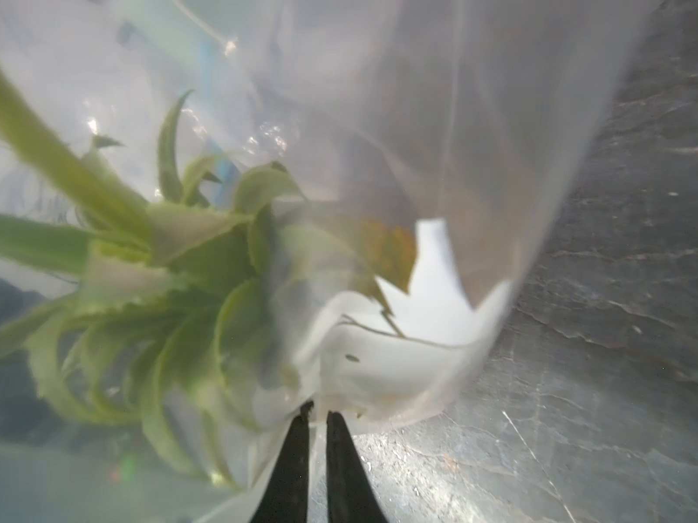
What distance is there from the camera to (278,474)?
2.82 inches

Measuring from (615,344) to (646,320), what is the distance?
1.7 cm

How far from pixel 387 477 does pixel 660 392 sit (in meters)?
0.155

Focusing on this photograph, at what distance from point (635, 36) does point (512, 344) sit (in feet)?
0.589

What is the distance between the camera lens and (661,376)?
155 millimetres

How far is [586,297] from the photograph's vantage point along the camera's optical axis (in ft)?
0.571

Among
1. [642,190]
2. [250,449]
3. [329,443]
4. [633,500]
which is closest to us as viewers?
[329,443]

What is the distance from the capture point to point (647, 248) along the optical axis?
166 mm

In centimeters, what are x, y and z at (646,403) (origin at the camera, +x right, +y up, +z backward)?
(13.9, -6.3, -15.5)

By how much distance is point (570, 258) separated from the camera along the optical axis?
0.594 feet

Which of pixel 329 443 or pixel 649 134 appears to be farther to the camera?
pixel 649 134

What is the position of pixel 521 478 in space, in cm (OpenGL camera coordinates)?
(9.4, -11.2, -17.3)

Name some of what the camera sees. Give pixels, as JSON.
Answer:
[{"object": "crown leaves", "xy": [160, 280]}]

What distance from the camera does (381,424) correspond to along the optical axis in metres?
0.213

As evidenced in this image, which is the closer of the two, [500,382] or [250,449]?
[500,382]

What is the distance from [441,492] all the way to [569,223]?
170mm

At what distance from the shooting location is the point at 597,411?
0.535ft

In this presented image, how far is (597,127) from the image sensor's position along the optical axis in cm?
18.7
